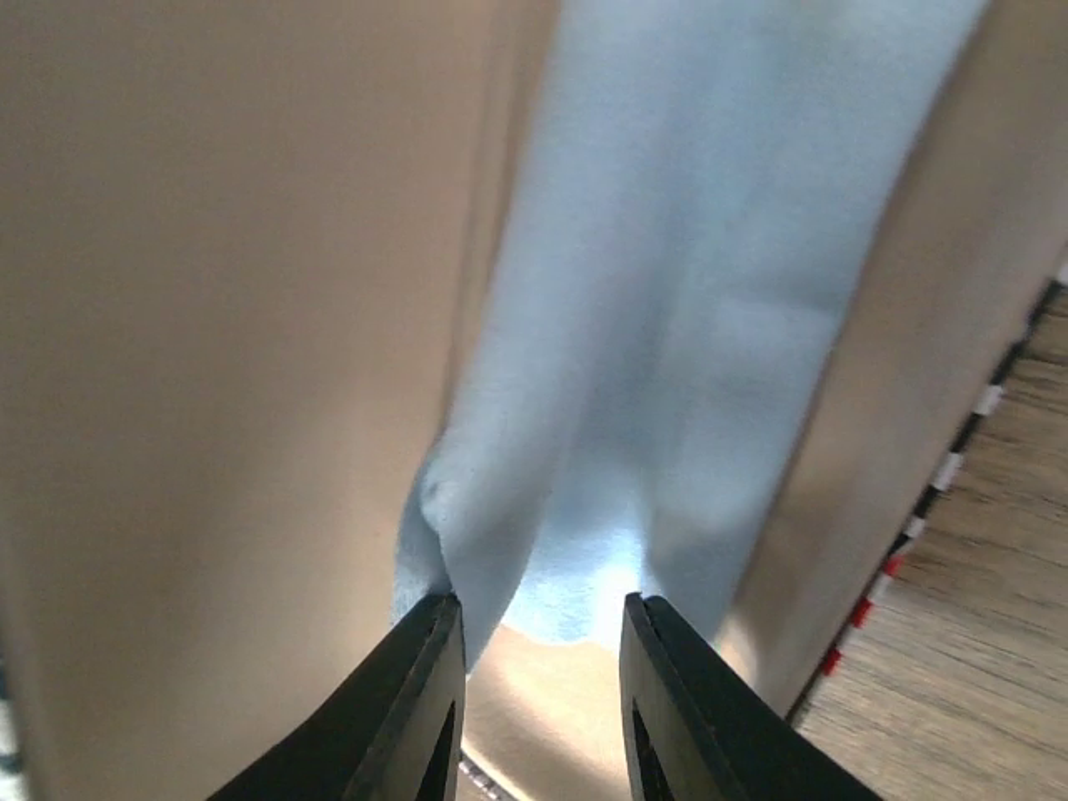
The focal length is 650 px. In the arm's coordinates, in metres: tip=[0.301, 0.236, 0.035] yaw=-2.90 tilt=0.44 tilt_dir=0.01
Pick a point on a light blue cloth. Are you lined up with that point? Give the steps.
Light blue cloth: at (721, 142)
Where the gripper would land: (574, 587)
Gap right in the picture ≈ 0.017 m
Gap up in the picture ≈ 0.067 m
Picture right, in the arm's axes = (cos(yaw), sin(yaw)) = (cos(-2.90), sin(-2.90)) = (-0.971, -0.239)
Picture up, in the arm's axes = (-sin(yaw), cos(yaw)) = (0.239, -0.971)
Move = gap right × picture right + gap up × picture up = 0.017 × (-0.971, -0.239) + 0.067 × (0.239, -0.971) = (0.000, -0.069) m
Goal = tip + move = (0.301, 0.236) + (0.000, -0.069) = (0.301, 0.167) m
Distance to move = √(0.000² + (-0.069)²) = 0.069 m
Lined up (within 0.02 m)? 0.069 ≥ 0.02, so no
